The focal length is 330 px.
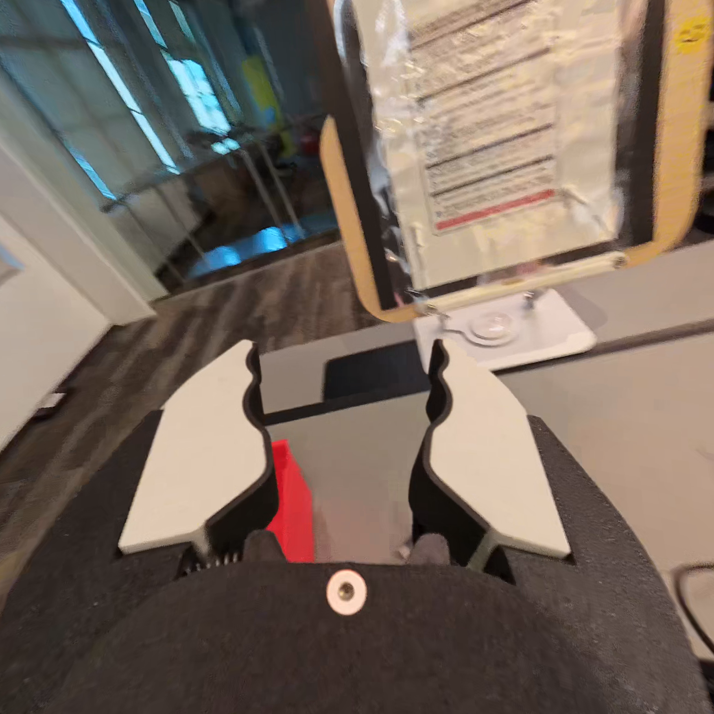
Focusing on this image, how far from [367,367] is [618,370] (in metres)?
0.332

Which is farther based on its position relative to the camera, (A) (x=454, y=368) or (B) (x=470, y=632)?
(A) (x=454, y=368)

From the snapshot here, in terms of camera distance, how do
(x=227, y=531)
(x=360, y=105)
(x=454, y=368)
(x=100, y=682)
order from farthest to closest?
(x=360, y=105)
(x=454, y=368)
(x=227, y=531)
(x=100, y=682)

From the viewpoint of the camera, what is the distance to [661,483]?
1.024 ft

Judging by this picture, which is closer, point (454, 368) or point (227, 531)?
point (227, 531)

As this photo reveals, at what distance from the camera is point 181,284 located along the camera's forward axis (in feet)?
11.084

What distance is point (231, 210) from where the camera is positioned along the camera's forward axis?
489.2 cm

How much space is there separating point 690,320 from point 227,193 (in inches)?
217.61

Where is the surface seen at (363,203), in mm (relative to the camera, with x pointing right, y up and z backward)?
(6, 164, -355)

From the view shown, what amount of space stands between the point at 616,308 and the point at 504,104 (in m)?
0.332

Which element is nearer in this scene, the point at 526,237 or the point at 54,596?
the point at 54,596

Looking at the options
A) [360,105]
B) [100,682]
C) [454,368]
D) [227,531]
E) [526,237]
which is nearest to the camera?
[100,682]

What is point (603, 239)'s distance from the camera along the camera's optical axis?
34.5 centimetres

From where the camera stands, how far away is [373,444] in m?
0.434

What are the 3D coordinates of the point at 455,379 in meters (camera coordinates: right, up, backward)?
(0.030, -0.007, -0.103)

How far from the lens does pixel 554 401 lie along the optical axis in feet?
1.322

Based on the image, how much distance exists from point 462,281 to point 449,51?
20.4 cm

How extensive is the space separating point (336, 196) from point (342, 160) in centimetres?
3.4

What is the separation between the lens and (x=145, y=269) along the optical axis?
10.032ft

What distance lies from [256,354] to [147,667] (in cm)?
8.6

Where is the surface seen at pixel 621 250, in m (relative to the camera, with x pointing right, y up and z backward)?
(0.273, 0.110, -0.347)

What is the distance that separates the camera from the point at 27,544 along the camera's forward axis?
1.446 metres

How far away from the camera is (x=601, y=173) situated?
32.6 cm
